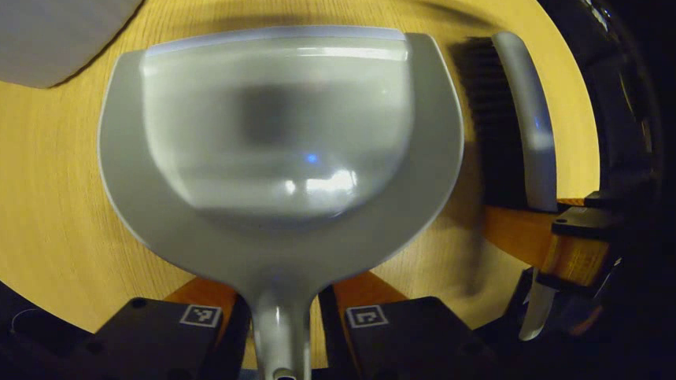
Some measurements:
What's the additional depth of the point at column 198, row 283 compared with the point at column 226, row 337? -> 3.1cm
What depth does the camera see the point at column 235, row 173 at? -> 12.6cm
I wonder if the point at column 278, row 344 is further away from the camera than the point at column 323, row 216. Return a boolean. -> false
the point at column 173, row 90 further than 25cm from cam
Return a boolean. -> false
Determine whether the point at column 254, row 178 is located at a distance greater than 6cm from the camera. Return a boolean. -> true
